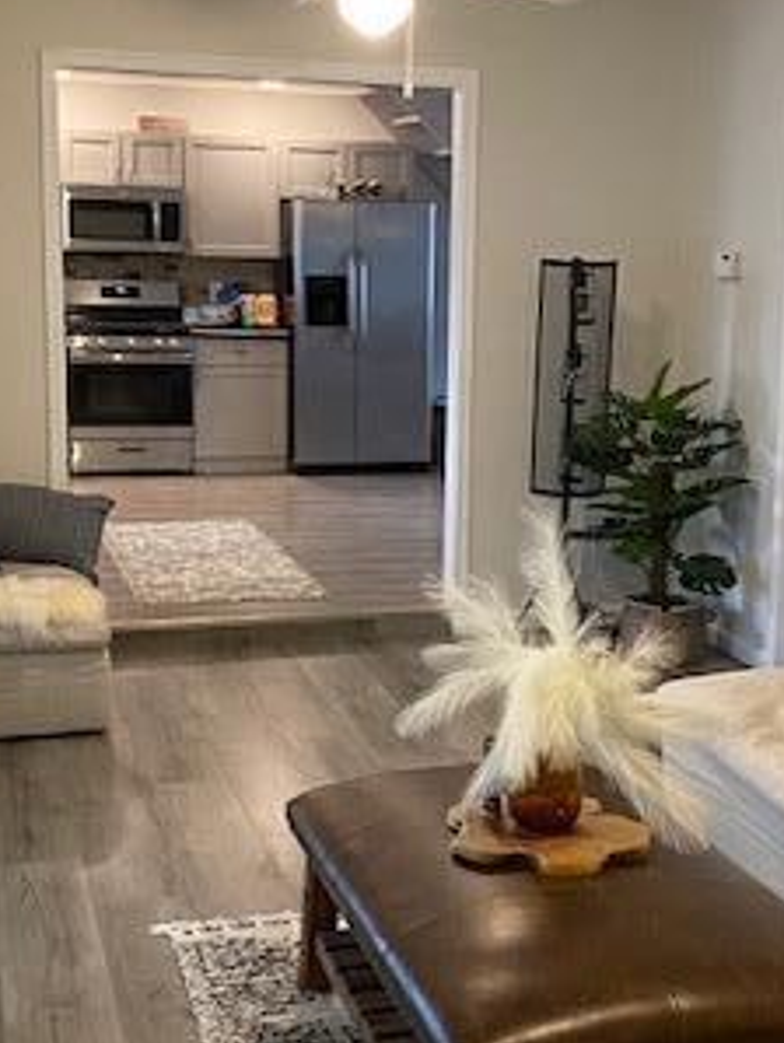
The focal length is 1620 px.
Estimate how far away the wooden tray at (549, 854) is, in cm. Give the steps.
Opposite edges: (451, 854), (649, 831)
Physical size ~ 33.5 cm
Size in pixels = sqrt((649 - 451)**2 + (854 - 831)**2) = 199 px
Distance = focal length * physical size / size in pixels = 1620 * 33.5 / 199 = 272.7 cm
